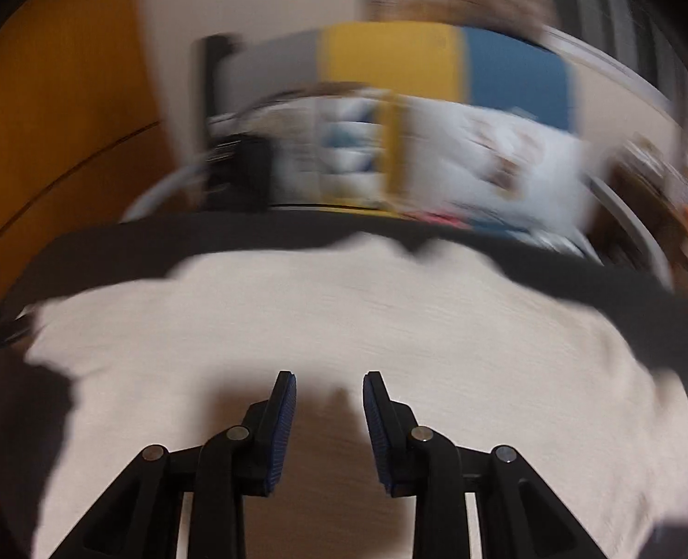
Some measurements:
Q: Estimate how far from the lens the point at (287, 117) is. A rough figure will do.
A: 0.66 meters.
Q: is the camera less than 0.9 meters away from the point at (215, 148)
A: Yes.
